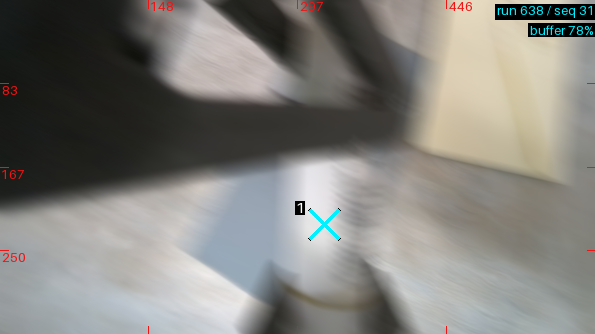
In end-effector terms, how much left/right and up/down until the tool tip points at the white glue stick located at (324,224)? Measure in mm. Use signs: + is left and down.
-2, -35

